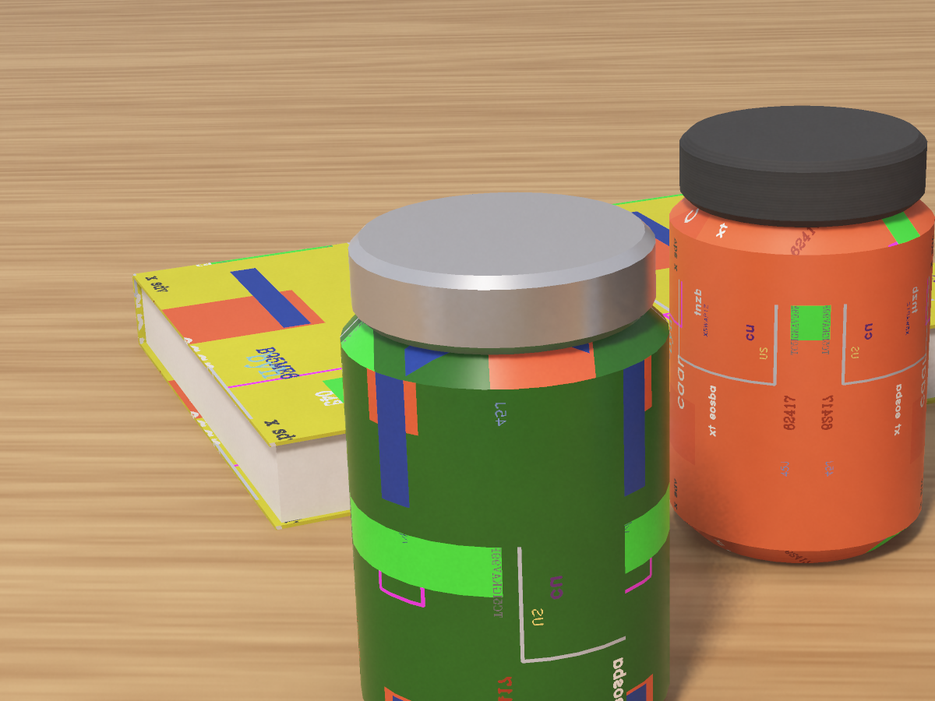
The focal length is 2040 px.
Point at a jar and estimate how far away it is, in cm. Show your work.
Position in the image: (799, 331)
Edges: (802, 106), (802, 562)
Size in pixels = 562 - 106 = 456 px
Real size: about 10.9 cm
Depth = focal length * real size / size in pixels = 2040 * 10.9 / 456 = 48.8 cm
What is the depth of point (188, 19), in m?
1.151
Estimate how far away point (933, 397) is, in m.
0.573
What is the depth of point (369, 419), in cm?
38.3
